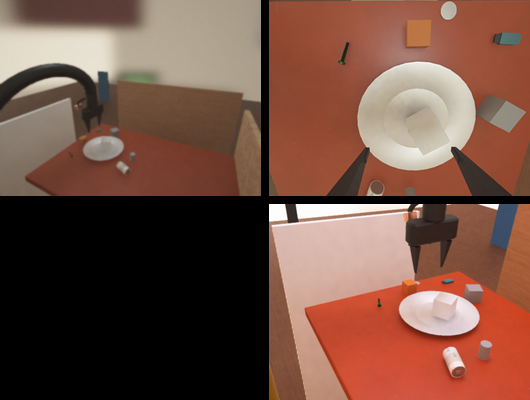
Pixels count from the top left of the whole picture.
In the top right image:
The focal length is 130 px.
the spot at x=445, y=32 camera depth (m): 0.218
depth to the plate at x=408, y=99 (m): 0.244
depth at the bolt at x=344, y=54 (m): 0.216
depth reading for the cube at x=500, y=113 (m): 0.214
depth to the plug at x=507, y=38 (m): 0.215
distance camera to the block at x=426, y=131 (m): 0.206
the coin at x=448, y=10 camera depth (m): 0.207
